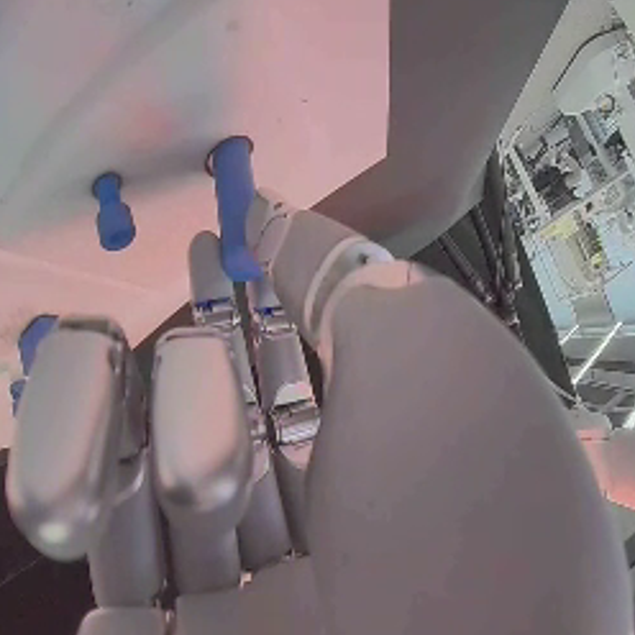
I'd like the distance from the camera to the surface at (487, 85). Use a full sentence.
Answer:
The estimated depth of the surface at (487, 85) from the camera is 21.4 cm.
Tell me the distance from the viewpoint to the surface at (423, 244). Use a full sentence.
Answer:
In this image, the depth of the surface at (423, 244) is roughly 59.5 cm.
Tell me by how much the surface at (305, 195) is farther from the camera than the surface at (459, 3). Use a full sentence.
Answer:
Behind the surface at (459, 3), at a greater camera distance, sits the surface at (305, 195), by 8.7 cm.
